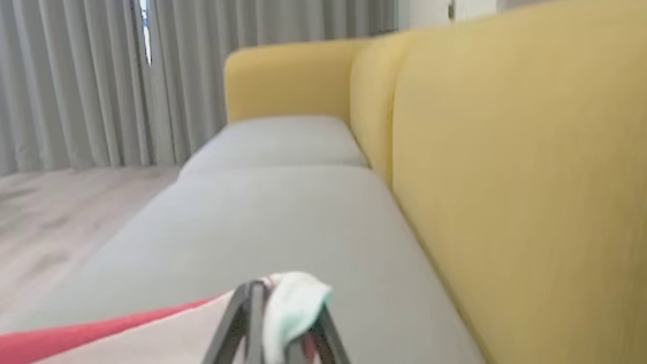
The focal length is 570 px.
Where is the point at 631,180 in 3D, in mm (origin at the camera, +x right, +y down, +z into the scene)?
(208, 0, 407)

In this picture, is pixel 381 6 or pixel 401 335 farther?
pixel 381 6

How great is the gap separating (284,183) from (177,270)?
523 mm

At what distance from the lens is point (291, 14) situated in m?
3.49

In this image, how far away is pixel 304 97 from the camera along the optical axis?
8.813 ft

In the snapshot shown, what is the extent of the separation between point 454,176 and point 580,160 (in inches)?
14.38

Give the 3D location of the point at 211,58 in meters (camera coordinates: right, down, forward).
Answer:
(-0.688, -0.747, 3.515)

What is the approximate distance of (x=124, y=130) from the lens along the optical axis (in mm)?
3575

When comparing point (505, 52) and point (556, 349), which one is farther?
point (505, 52)

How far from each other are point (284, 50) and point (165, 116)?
3.844 feet

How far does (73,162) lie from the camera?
3.61m

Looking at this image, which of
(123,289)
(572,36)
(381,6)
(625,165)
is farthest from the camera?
(381,6)

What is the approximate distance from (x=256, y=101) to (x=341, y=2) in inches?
42.97

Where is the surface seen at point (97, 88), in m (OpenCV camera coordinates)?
(-1.416, -0.587, 3.524)

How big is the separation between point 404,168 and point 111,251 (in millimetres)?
675

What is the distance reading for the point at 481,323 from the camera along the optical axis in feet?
2.14

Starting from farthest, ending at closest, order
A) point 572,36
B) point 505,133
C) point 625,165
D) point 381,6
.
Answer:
point 381,6 → point 505,133 → point 572,36 → point 625,165

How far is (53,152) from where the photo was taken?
359.7 centimetres

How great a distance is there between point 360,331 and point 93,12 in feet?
11.16

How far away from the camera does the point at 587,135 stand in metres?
0.45

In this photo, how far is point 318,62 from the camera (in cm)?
265.5

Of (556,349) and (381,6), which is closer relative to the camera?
(556,349)

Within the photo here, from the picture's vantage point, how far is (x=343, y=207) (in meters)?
1.05
